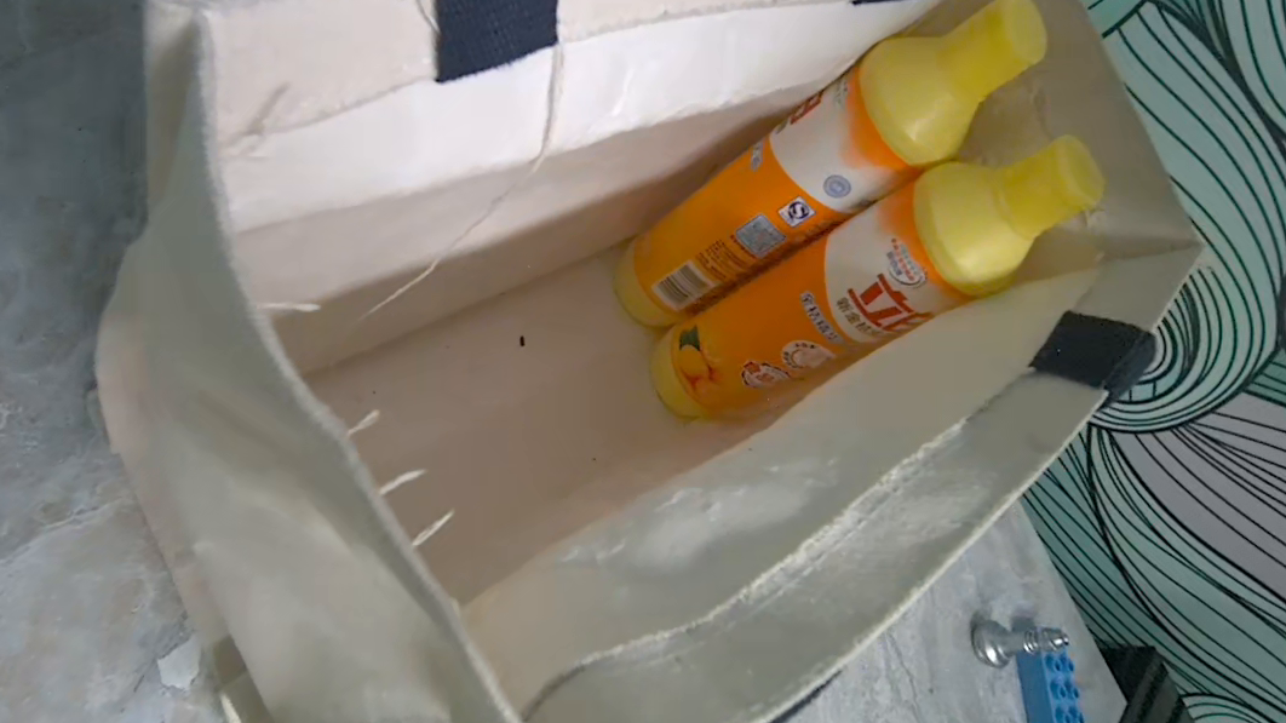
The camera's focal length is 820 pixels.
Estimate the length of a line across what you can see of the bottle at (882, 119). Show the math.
True size ≈ 23.8 cm
Edges: (615, 281), (1043, 22)
Size in the image = √((1043 − 615)² + (281 − 22)²) = 500 px
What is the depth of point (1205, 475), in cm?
60.4
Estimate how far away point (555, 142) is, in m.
0.230
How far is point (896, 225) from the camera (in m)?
0.330
